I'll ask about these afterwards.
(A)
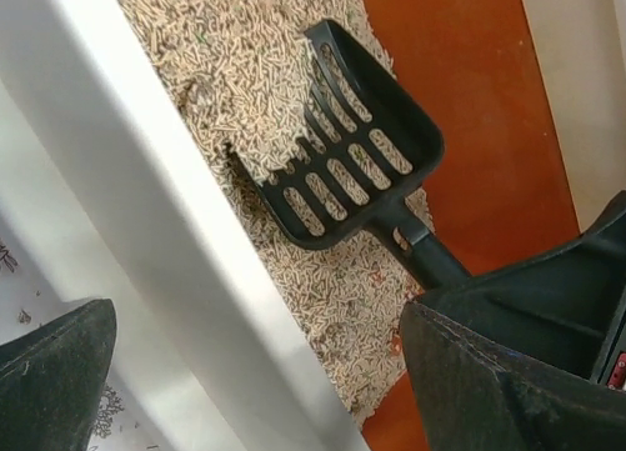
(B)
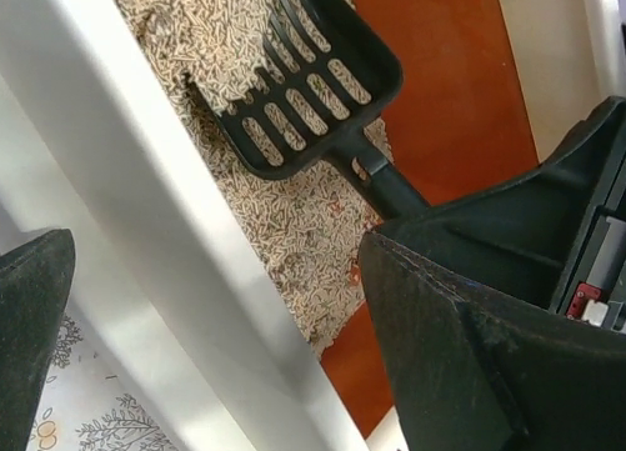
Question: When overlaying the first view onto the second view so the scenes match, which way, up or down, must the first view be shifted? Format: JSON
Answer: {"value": "up"}

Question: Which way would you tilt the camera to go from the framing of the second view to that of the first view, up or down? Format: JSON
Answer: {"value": "up"}

